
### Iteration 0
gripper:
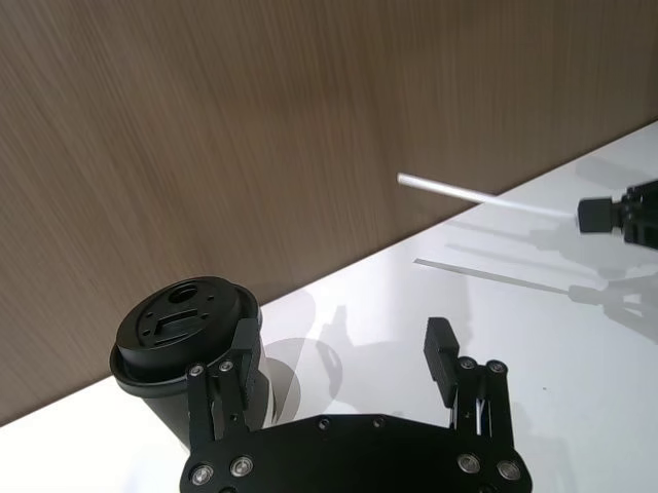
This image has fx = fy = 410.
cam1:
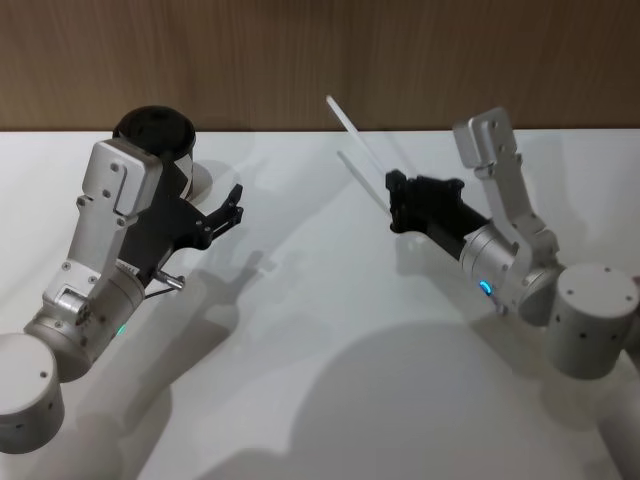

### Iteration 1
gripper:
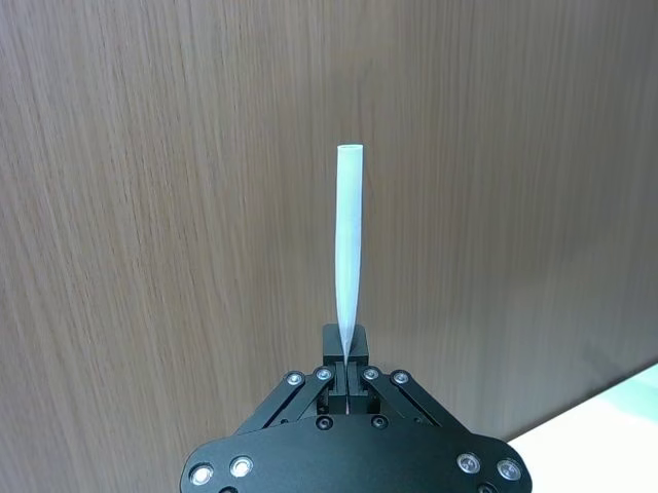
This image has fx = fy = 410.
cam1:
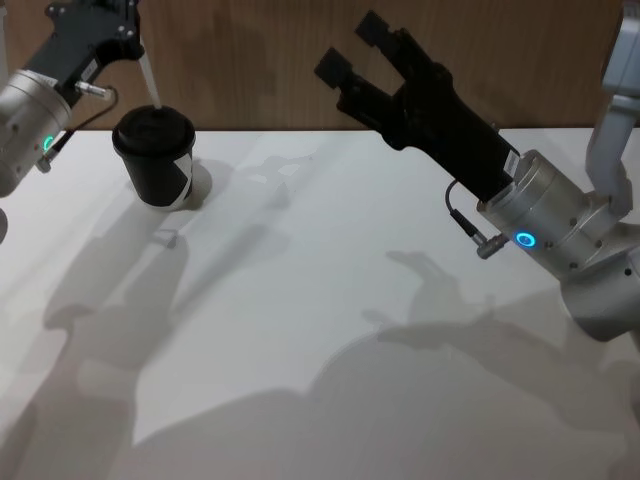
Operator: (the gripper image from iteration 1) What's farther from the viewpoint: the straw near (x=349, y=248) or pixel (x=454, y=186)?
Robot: Pixel (x=454, y=186)
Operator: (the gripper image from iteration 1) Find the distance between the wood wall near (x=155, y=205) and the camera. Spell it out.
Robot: Nine inches
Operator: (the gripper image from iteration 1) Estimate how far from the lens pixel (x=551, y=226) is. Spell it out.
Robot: Sixteen inches
